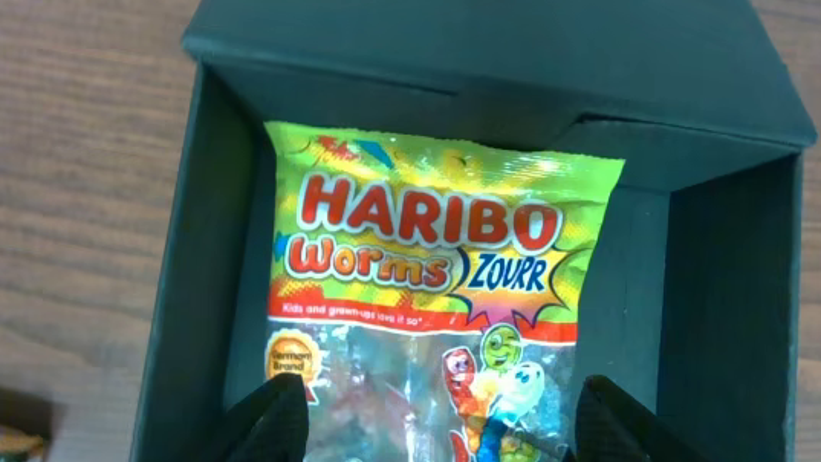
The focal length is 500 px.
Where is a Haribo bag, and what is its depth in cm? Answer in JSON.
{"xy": [436, 231], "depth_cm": 20.0}
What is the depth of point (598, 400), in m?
0.083
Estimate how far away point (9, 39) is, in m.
0.212
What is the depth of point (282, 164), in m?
0.204
